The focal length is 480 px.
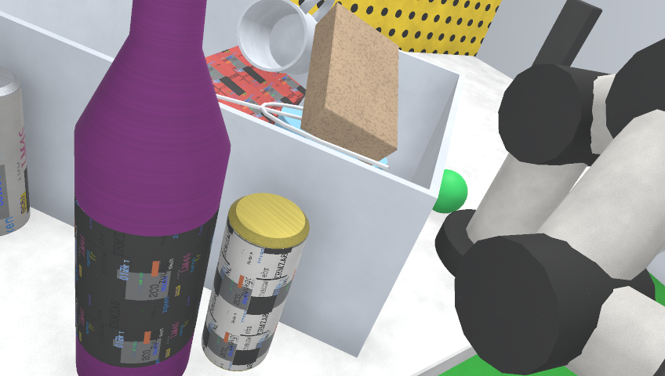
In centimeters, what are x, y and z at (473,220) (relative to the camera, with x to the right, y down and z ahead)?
(15.6, 3.6, 53.7)

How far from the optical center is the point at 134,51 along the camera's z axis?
0.21 metres

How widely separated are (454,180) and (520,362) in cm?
31.3

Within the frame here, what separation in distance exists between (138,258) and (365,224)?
0.15 metres

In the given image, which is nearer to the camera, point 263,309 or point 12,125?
point 263,309

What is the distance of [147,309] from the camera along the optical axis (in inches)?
10.73

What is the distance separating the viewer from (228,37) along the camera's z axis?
2.043ft

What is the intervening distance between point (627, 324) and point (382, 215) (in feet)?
0.54

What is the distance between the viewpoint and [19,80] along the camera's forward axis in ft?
1.18

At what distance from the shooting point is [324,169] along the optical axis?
1.077 feet

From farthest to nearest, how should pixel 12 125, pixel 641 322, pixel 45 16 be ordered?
1. pixel 45 16
2. pixel 12 125
3. pixel 641 322

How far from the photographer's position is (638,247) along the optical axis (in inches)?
12.55

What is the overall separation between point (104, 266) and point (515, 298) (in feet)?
0.81

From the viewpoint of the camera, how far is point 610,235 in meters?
0.32

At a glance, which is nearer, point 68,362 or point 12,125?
point 68,362

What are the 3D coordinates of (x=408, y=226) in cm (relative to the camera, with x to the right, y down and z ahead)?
(5.2, 2.6, 33.0)

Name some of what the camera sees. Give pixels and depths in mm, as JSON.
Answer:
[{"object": "can", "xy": [252, 279], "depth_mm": 305}, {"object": "box", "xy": [352, 86], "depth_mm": 409}, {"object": "ball", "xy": [451, 193], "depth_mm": 592}]

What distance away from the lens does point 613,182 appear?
0.33m
